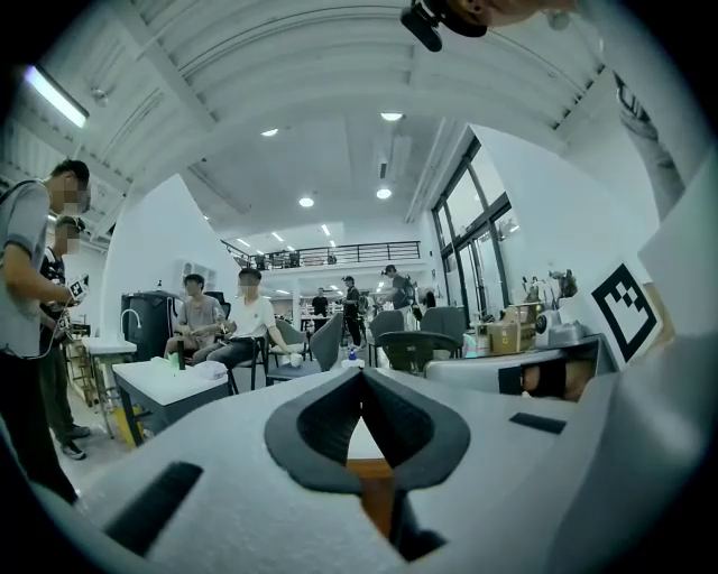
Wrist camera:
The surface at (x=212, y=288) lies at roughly 301 cm from the camera.
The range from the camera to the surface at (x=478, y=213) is 335 cm.
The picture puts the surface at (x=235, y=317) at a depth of 134 cm.
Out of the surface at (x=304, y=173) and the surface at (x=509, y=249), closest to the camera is the surface at (x=509, y=249).
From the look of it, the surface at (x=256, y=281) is 137 cm from the camera.
